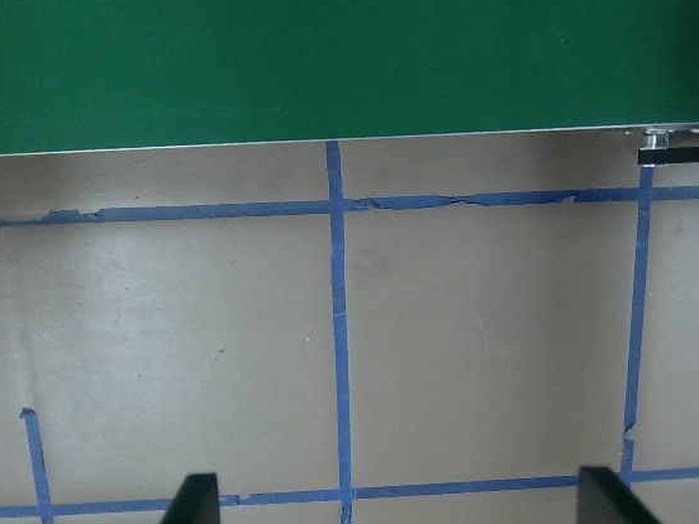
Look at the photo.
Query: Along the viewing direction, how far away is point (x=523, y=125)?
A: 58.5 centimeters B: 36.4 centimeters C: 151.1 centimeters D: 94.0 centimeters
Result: B
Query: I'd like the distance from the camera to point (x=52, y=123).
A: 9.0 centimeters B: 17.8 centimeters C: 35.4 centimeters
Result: C
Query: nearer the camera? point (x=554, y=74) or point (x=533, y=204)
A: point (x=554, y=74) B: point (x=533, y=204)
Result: A
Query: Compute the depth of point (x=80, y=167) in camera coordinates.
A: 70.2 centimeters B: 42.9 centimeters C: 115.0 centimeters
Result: B
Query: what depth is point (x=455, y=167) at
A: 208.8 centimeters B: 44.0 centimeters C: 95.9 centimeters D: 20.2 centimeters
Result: B
